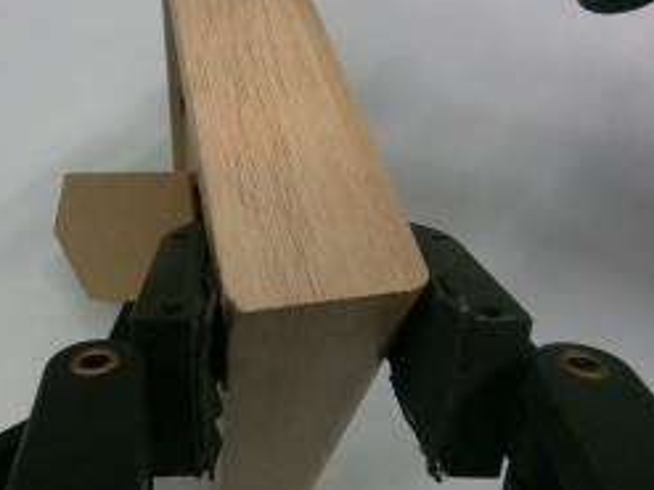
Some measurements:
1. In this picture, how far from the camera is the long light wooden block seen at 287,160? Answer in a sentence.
Looking through the camera, the long light wooden block seen at 287,160 is about 0.08 metres away.
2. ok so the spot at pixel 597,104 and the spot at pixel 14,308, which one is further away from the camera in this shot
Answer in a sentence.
Looking at the spot at pixel 597,104 and the spot at pixel 14,308, the one further back is the spot at pixel 597,104.
